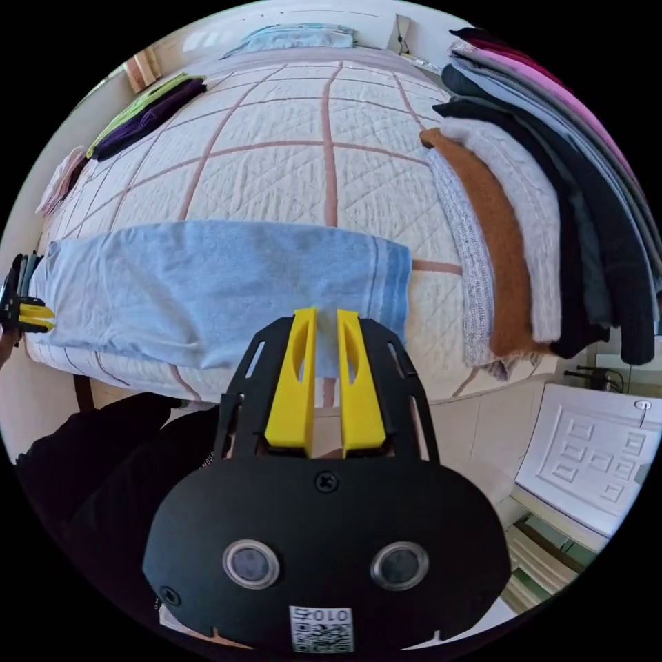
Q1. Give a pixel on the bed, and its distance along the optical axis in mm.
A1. x=324, y=173, 195 mm

